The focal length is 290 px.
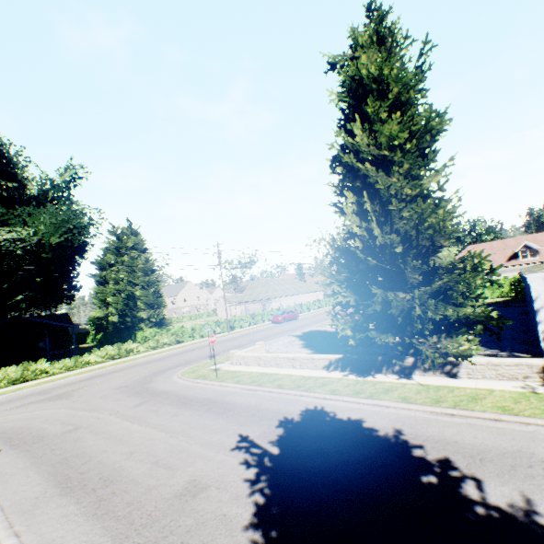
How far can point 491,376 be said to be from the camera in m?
10.1

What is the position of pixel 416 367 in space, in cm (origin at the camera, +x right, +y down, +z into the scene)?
(584, 388, 1167)

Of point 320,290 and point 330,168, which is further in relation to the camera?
point 320,290

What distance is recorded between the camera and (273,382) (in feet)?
44.7

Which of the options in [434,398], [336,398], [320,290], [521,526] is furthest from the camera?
[320,290]

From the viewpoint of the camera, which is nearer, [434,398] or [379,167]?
[434,398]

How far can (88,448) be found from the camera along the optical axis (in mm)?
9679

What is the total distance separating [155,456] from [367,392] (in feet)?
23.9

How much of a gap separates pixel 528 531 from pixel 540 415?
13.9 ft

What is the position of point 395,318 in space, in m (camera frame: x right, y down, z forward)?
(4.82, 1.81, 11.35)

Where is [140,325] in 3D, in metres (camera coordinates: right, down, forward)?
(-18.47, 7.57, 41.71)

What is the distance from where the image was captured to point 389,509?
5201mm

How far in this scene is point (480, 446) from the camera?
6.62m

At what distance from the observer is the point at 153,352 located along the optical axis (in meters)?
29.9

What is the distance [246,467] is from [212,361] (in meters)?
14.0

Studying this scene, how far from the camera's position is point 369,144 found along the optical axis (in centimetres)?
1237

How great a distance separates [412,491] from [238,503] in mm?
3466

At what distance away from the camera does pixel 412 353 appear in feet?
41.0

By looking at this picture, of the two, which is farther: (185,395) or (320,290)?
(320,290)

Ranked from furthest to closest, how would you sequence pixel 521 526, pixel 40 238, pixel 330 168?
pixel 40 238, pixel 330 168, pixel 521 526

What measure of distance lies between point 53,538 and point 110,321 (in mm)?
48627

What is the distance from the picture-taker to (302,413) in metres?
9.93

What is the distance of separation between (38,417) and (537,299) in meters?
22.7
